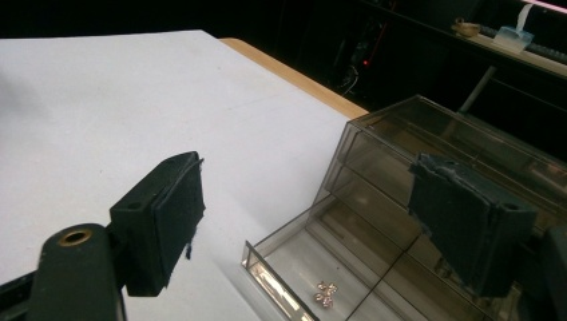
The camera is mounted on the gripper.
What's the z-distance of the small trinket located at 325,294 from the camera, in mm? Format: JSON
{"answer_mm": 206}
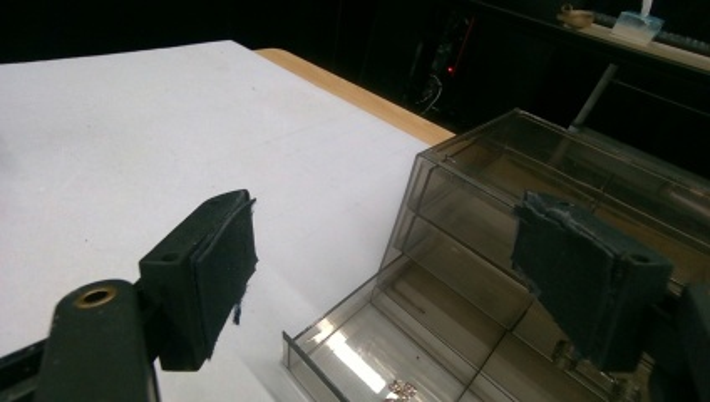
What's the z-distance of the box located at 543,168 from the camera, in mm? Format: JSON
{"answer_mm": 248}
